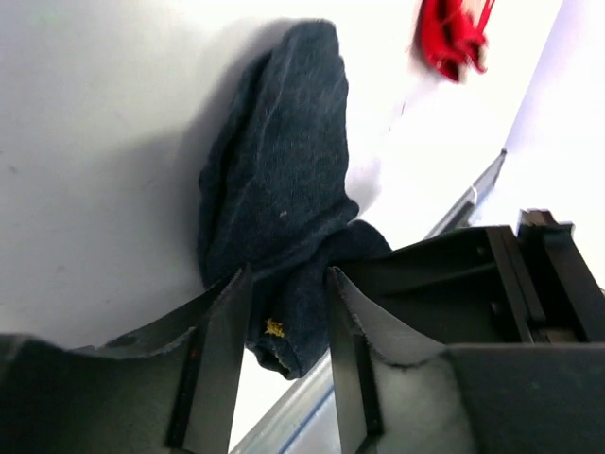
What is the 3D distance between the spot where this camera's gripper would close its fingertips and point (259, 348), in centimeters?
4.0

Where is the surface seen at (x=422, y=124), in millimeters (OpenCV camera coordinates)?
(84, -73, 256)

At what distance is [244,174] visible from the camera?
121mm

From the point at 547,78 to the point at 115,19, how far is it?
67.2 cm

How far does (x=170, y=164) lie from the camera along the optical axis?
4.14 inches

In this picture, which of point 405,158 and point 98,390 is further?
point 405,158

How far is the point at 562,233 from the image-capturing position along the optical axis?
0.139 m

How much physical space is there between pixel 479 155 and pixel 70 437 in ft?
1.729

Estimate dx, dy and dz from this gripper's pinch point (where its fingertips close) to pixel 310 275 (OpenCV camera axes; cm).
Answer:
(1.0, 0.3, 1.8)

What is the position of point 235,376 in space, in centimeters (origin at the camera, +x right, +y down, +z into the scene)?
(-2.1, 4.8, 12.0)

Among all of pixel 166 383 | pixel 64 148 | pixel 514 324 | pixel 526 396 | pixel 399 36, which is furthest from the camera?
pixel 399 36

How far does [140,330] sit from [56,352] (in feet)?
0.145

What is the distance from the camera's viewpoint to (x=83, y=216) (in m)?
0.091

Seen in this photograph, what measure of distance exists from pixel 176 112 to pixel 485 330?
0.129m

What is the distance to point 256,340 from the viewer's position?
16.0cm

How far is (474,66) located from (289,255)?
16.8 cm

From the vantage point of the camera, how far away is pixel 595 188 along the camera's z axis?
59.9cm

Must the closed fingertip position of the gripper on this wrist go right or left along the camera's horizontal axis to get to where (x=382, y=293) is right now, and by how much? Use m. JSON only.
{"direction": "right", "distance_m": 0.041}

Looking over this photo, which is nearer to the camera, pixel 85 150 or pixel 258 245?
pixel 85 150

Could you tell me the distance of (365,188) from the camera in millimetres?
224

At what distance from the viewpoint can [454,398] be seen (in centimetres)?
3.3

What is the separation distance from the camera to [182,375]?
0.223ft

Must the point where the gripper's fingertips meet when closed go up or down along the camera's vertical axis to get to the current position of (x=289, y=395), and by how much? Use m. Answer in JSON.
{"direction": "down", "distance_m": 0.106}

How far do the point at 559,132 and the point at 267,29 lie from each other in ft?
2.131

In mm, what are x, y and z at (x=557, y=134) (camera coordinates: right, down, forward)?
(417, -154, 595)

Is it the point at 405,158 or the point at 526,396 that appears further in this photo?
the point at 405,158

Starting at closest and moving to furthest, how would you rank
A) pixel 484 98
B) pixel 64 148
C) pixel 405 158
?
pixel 64 148
pixel 405 158
pixel 484 98
